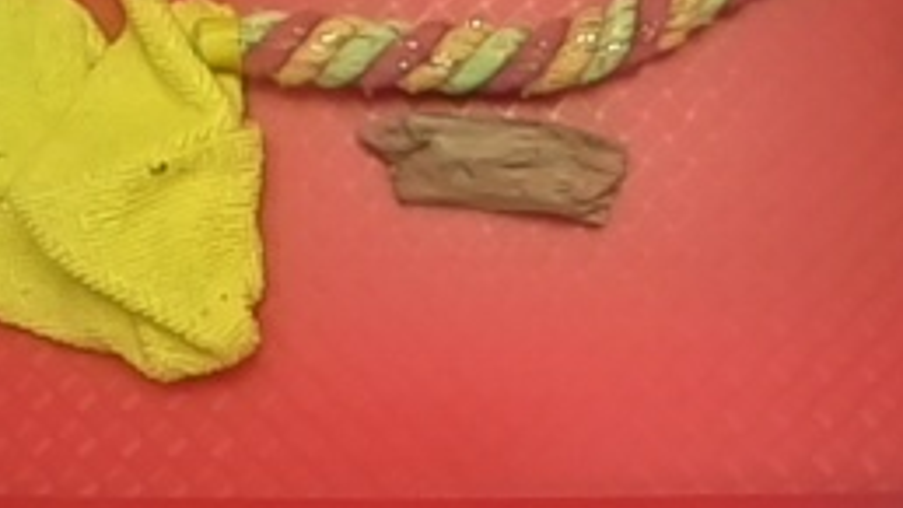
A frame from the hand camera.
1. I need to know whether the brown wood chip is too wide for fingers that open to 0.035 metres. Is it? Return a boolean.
false
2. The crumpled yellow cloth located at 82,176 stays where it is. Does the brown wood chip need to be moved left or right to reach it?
left
